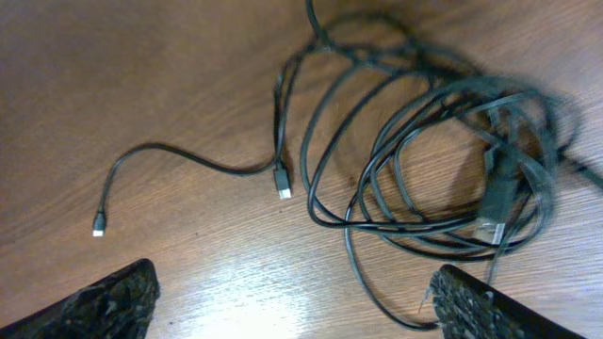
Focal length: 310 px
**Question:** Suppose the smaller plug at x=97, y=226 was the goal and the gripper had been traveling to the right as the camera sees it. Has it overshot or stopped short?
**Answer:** overshot

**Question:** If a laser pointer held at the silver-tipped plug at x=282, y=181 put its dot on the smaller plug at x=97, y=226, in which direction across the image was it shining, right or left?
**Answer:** left

